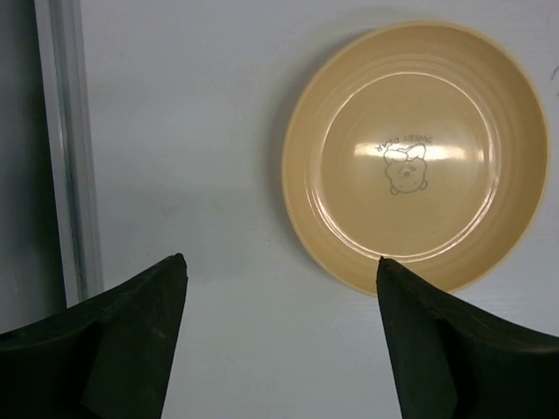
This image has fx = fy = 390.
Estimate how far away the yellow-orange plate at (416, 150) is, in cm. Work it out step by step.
True size ≈ 19.7 cm
Edge pixels: (282, 164), (547, 150)
Apparent size = √((547 - 282)² + (164 - 150)²) = 265 px
Distance from the camera = focal length × true size / apparent size = 390 × 19.7 / 265 = 29.0 cm
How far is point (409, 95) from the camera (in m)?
0.28
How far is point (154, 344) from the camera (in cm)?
11.3
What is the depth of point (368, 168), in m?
0.29
